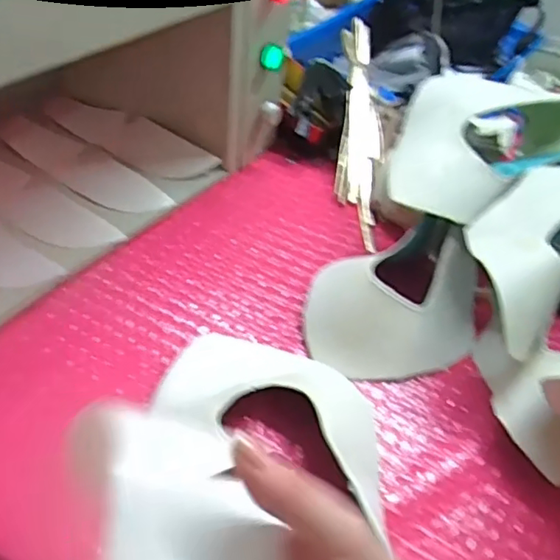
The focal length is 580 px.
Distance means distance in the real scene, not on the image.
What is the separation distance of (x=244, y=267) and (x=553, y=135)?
404 millimetres

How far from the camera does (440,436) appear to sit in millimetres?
488

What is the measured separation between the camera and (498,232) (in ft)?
1.84

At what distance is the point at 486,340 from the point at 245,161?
0.39 metres

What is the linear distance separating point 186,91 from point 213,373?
1.218ft

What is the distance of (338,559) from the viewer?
7.94 inches

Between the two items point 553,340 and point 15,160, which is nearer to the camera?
point 553,340

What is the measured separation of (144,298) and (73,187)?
184mm

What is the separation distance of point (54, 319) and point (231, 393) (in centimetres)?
19.5

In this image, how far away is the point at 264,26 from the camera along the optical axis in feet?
2.20

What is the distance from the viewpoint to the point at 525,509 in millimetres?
446

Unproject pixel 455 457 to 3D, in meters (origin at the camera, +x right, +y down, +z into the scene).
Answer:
(0.142, 0.144, 0.473)

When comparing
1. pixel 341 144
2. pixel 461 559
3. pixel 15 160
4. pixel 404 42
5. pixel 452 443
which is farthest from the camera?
pixel 404 42

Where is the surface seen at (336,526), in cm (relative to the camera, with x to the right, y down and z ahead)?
(2.0, 8.6, 20.2)

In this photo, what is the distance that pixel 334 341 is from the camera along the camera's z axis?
54.8 cm

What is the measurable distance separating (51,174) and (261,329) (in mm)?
324

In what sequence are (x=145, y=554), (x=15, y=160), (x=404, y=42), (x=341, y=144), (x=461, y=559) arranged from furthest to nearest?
(x=404, y=42)
(x=341, y=144)
(x=15, y=160)
(x=461, y=559)
(x=145, y=554)

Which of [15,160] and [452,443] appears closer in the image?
[452,443]

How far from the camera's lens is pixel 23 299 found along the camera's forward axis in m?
0.54

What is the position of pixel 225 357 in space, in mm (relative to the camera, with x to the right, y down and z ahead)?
(-47, 67, 502)

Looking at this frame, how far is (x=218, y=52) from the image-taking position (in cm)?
64.1

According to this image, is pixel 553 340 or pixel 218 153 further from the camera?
pixel 218 153

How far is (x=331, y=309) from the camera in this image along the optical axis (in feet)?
1.81
